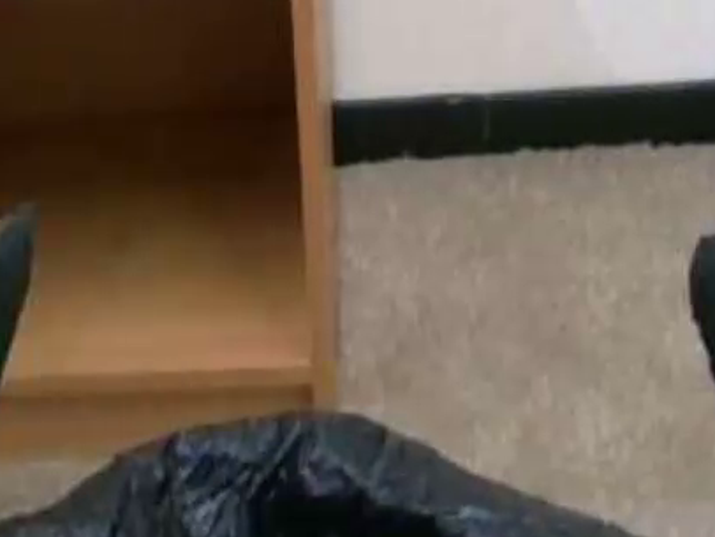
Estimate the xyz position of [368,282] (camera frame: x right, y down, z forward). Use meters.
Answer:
(0.009, 0.009, 0.753)

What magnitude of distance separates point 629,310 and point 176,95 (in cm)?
43.4

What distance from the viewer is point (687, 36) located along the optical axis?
83.3cm

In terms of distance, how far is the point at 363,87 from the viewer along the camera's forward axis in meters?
0.846

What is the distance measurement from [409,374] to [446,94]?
0.263 metres

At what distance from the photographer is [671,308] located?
2.361ft

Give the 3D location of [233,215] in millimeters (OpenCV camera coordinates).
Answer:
(-101, -32, 696)

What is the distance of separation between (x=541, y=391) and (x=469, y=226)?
17.7 cm

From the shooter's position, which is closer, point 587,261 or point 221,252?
point 221,252

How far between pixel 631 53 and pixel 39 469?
1.978ft

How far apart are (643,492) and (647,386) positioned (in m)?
0.086

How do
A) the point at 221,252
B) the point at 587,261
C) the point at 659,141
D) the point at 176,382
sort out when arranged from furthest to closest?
the point at 659,141
the point at 587,261
the point at 221,252
the point at 176,382

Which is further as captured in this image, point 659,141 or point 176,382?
point 659,141

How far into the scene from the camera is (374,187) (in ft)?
2.800

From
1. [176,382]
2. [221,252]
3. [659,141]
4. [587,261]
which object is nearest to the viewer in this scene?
[176,382]

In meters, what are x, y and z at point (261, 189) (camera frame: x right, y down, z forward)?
(-0.081, -0.050, 0.717)

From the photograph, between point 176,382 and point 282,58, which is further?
point 282,58

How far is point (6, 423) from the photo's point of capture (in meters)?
0.594

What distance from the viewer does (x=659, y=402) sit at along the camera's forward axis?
0.650 meters

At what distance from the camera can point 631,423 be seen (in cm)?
63.6

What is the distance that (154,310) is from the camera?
0.617 meters

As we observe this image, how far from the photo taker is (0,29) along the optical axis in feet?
2.571

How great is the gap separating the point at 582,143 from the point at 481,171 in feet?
0.339
